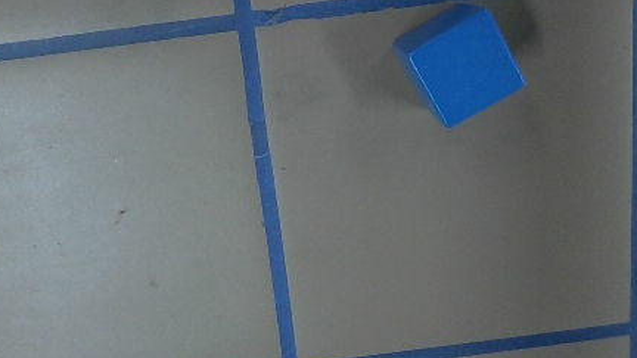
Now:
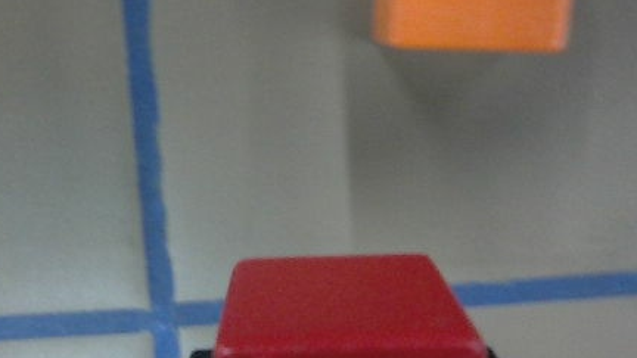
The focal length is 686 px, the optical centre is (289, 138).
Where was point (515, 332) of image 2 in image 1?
[60, 73]
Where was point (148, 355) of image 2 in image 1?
out of view
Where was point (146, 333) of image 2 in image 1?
out of view
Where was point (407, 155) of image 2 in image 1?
out of view
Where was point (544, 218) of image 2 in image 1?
out of view
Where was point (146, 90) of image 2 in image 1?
out of view
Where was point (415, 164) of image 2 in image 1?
out of view
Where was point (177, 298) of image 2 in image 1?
out of view
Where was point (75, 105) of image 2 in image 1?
out of view
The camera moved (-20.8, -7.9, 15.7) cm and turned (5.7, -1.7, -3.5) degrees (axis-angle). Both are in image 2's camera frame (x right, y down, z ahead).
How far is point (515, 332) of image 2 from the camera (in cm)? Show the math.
In image 1: (60, 73)
Lens distortion: small
Without the rotation = (60, 73) rotated by (-5.7, 1.7, 3.5) degrees = (86, 129)
Parallax in x = 86 − 515 = -429 px
Pixels from centre = 86 − 289 = -203 px
Depth = (focal length × move right − pixels from centre × move ahead) / parallax = (686 × (-20.8) − (-203) × 15.7) / (-429) = (-14268.8 − (-3187.1)) / (-429) = -11081.7 / (-429) = 25.8 cm
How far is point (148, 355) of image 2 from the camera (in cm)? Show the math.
In image 1: out of view, so can't triangulate
Depth by eye ≈ 26.2 cm
